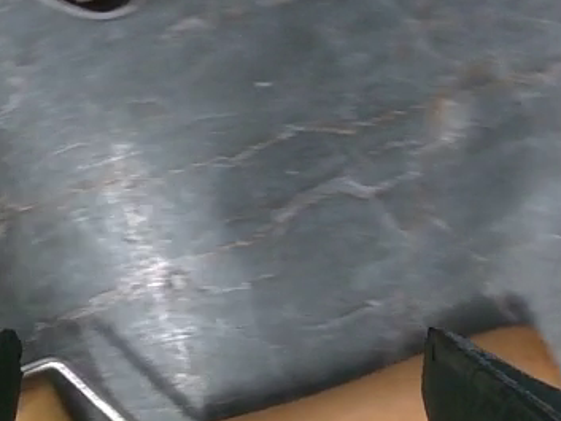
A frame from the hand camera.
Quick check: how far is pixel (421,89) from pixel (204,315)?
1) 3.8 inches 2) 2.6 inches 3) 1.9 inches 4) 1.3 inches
1)
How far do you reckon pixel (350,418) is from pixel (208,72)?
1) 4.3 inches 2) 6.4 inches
1)
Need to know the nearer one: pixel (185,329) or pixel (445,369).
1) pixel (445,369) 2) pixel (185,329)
1)
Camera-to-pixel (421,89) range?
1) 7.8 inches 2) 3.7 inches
1)
